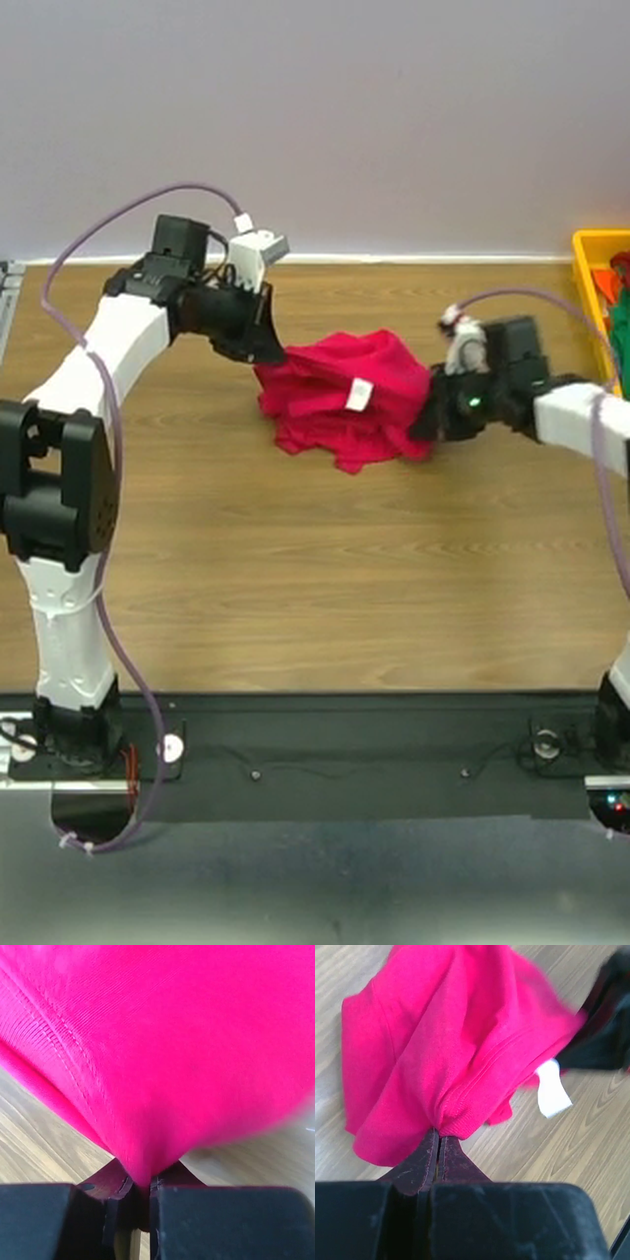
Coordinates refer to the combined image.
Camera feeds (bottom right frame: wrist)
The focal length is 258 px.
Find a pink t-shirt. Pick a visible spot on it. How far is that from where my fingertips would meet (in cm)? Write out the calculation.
Where the fingertips would meet: at (441, 1134), depth: about 14.9 cm
Pink t-shirt: at (450, 1050), depth: about 14.5 cm
Ahead = object depth - fingertip depth = 14.5 - 14.9 = -0.4 cm
Right of the fingertips: about 0.5 cm
Down from the fingertips: about -4.8 cm
Distance = sqrt(ahead^2 + right^2 + down^2) = sqrt((-0.4)^2 + 0.5^2 + (-4.8)^2) = 4.8 cm
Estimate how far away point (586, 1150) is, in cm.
37.2
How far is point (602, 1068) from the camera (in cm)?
26.7
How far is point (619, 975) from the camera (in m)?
0.210
